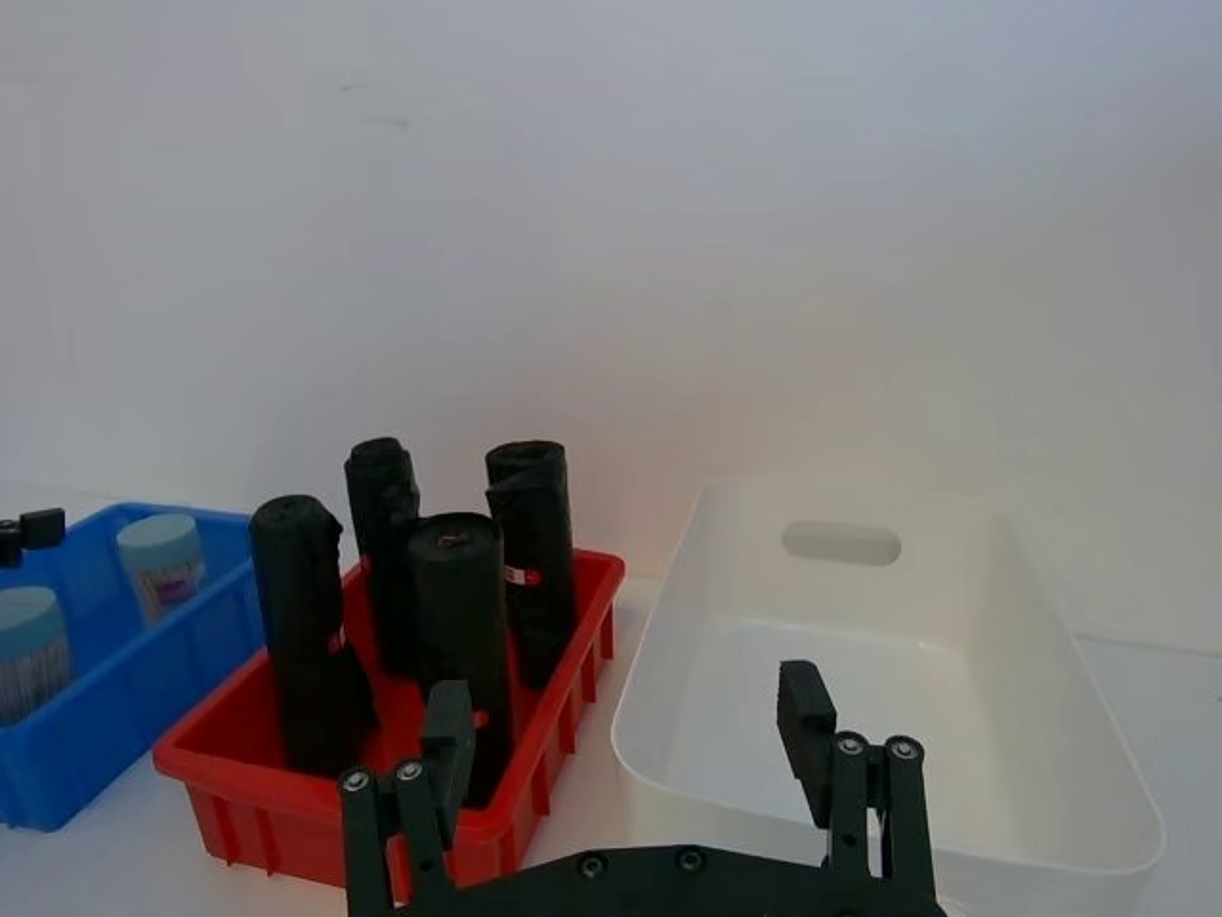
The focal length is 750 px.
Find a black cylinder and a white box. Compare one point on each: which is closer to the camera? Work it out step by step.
Black cylinder: at (325, 702), depth ~ 39.5 cm
White box: at (909, 593), depth ~ 51.3 cm
Comparison: 39.5 < 51.3
Closer: black cylinder
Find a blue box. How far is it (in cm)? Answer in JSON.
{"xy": [138, 677], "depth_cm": 42.7}
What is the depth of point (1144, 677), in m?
0.50
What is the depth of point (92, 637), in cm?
54.6
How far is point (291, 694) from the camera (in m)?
0.39
